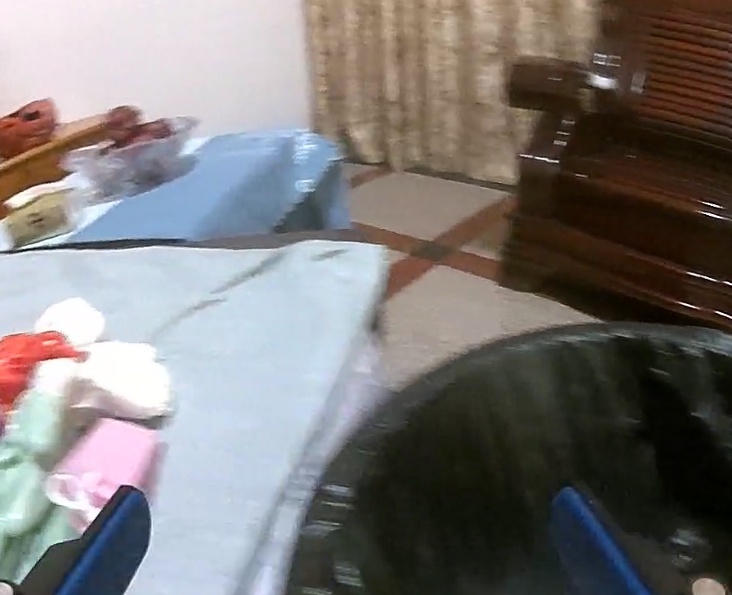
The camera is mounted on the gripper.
### Estimate depth: the spot at pixel <398, 15>. [cm]
206.5 centimeters

### Report the depth value at the spot at pixel <675, 391>. [cm]
28.1 centimeters

### Which of the spot at pixel <608, 59> or the spot at pixel <13, 319> is the shorter distance from the camera?
The spot at pixel <13, 319>

### Report the depth value at the spot at pixel <30, 369>. [cm]
30.0 centimeters

### Can you measure the spot at pixel <13, 319> to the spot at pixel <608, 59>? [cm]
171.6 centimeters

